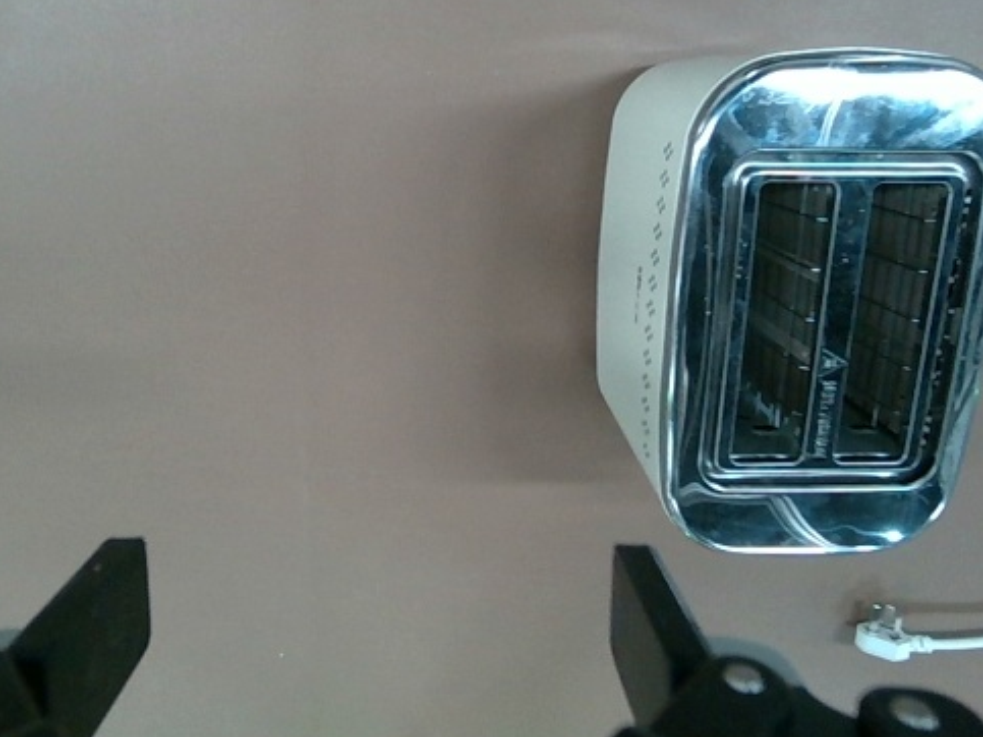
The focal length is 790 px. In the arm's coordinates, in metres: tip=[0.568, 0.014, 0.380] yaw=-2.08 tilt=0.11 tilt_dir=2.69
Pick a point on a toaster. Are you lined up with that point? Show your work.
Toaster: at (806, 204)
Where the gripper would land: (412, 239)
Error right in the picture ≈ 0.192 m
Error up in the picture ≈ 0.042 m
Picture right, in the arm's axes = (cos(yaw), sin(yaw)) = (cos(-2.08), sin(-2.08)) = (-0.487, -0.873)
Picture up, in the arm's axes = (-sin(yaw), cos(yaw)) = (0.873, -0.487)
Move = error right × picture right + error up × picture up = 0.192 × (-0.487, -0.873) + 0.042 × (0.873, -0.487) = (-0.057, -0.188) m
Goal = tip + move = (0.568, 0.014) + (-0.057, -0.188) = (0.511, -0.174) m
Distance to move = √((-0.057)² + (-0.188)²) = 0.196 m
Lined up (within 0.02 m)? 0.196 ≥ 0.02, so no
